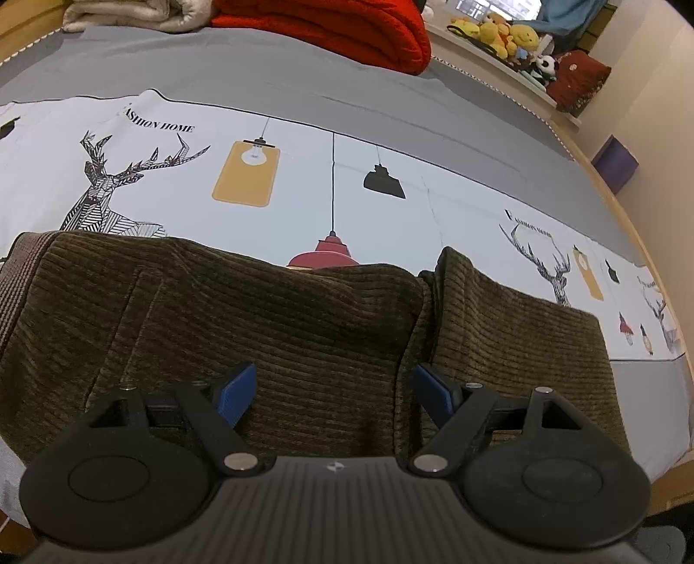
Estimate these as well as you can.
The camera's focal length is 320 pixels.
1. How far away from the viewer does the spot at column 379, row 237 sit in cm?
34.5 centimetres
2. How far away from the viewer does the bed sheet seen at column 303, row 173 sit in cm?
36.4 centimetres
3. How far away from the viewer does the red blanket seen at column 347, row 31 sit in cm?
60.7 centimetres
